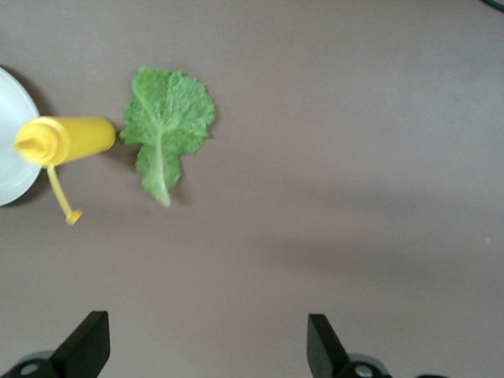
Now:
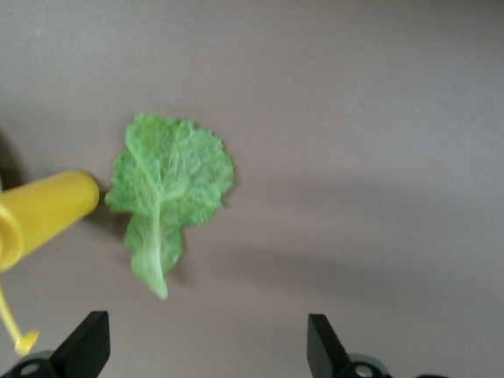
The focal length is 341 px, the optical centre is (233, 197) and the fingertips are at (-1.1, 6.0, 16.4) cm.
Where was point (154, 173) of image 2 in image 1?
[155, 111]
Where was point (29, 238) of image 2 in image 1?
[71, 147]
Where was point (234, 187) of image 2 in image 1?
[216, 120]
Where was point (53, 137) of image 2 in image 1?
[79, 91]
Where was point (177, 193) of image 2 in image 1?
[173, 125]
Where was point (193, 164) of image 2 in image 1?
[184, 104]
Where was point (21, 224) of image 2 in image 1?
[68, 135]
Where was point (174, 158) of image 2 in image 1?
[169, 100]
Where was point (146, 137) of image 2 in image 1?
[148, 84]
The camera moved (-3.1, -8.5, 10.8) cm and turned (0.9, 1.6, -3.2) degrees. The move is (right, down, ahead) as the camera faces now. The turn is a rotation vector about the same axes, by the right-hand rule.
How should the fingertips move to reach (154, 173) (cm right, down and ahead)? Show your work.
Match in image 1: (155, 111)
Lens distortion: small
With the camera's turn undone = (155, 111) rotated by (-0.9, -1.6, 3.2) degrees = (150, 112)
Shift in y = 112 − 173 = -61 px
Pixels from centre = 112 − 197 = -85 px
Depth = (focal length × move down − pixels from centre × move ahead) ÷ shift = (341 × (-8.5) − (-85) × 10.8) ÷ (-61) = (-2898.5 − (-918)) ÷ (-61) = -1980.5 ÷ (-61) = 32.5 cm
Right of the camera = (x − centre x) × depth ÷ focal length = (154 − 233) × 32.5 ÷ 341 = -7.5 cm
Down from the camera = (y − centre y) × depth ÷ focal length = (173 − 197) × 32.5 ÷ 341 = -2.3 cm
From the fingertips = (right, down, depth) − fingertips = (-7.5, -2.3, 32.5) − (-1.1, 6.0, 16.4) = (-6.4, -8.3, 16.1) cm
Between the fingers? no
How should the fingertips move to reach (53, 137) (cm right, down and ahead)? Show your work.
Match in image 1: (79, 91)
Lens distortion: small
With the camera's turn undone = (79, 91) rotated by (-0.9, -1.6, 3.2) degrees = (74, 87)
Shift in y = 87 − 137 = -50 px
Pixels from centre = 87 − 197 = -110 px
Depth = (focal length × move down − pixels from centre × move ahead) ÷ shift = (341 × (-8.5) − (-110) × 10.8) ÷ (-50) = (-2898.5 − (-1188)) ÷ (-50) = -1710.5 ÷ (-50) = 34.2 cm
Right of the camera ≈ -18.2 cm
Down from the camera ≈ -6.2 cm
From the fingertips = (right, down, depth) − fingertips = (-18.2, -6.2, 34.2) − (-1.1, 6.0, 16.4) = (-17.1, -12.2, 17.8) cm
Between the fingers? no
